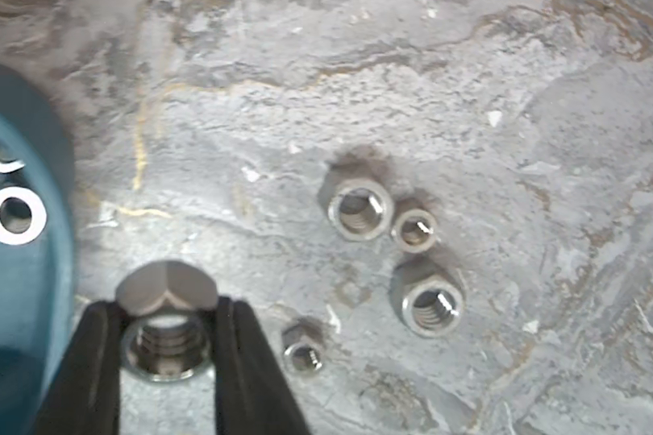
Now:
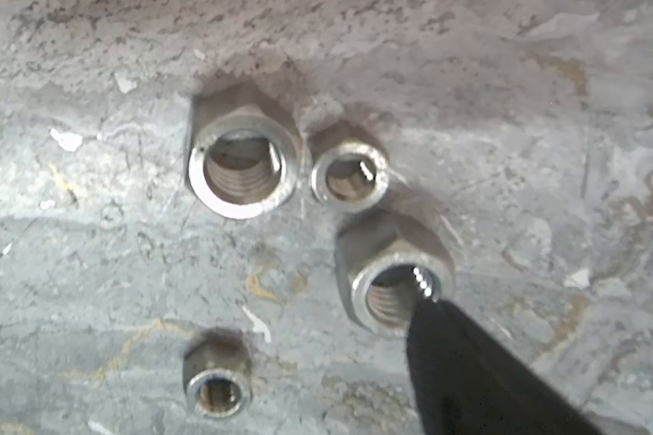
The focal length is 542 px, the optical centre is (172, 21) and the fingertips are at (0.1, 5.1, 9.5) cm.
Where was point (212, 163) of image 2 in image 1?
[340, 206]
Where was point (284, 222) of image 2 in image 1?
[365, 253]
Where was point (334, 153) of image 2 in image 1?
[408, 214]
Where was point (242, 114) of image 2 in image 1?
[363, 180]
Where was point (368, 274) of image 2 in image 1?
[416, 292]
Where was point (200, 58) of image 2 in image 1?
[340, 143]
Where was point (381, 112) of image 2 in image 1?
[434, 197]
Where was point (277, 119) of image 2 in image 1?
[383, 187]
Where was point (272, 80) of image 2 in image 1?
[378, 165]
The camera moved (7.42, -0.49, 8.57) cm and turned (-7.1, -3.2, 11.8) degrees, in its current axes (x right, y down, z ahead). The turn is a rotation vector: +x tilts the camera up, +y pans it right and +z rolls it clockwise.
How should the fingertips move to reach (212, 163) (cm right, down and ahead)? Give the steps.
Match in image 1: (340, 206)
Lens distortion: small
Corrected for the turn = (340, 206) rotated by (7.1, 3.2, -11.8) degrees = (395, 97)
Parallax in x = 395 - 212 = 183 px
Pixels from centre = 395 - 172 = 223 px
Depth = (focal length * move right - pixels from centre * move ahead) / parallax = (542 * 7.42 - 223 * 8.57) / 183 = (4021.64 - 1911.11) / 183 = 2110.53 / 183 = 11.5 cm
Right of the camera ≈ 0.8 cm
Down from the camera ≈ 2.8 cm
Offset = (right, down, depth) - fingertips = (0.8, 2.8, 11.5) - (0.1, 5.1, 9.5) = (0.7, -2.3, 2.0) cm
Would the fingertips close on that exact spot? no
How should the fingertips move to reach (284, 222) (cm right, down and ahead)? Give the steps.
Match in image 1: (365, 253)
Lens distortion: small
Corrected for the turn = (365, 253) rotated by (7.1, 3.2, -11.8) degrees = (428, 136)
Parallax in x = 428 - 284 = 144 px
Pixels from centre = 428 - 172 = 256 px
Depth = (focal length * move right - pixels from centre * move ahead) / parallax = (542 * 7.42 - 256 * 8.57) / 144 = (4021.64 - 2193.92) / 144 = 1827.72 / 144 = 12.7 cm
Right of the camera ≈ 2.6 cm
Down from the camera ≈ 4.4 cm
Offset = (right, down, depth) - fingertips = (2.6, 4.4, 12.7) - (0.1, 5.1, 9.5) = (2.5, -0.7, 3.2) cm
Would the fingertips close on that exact spot? no
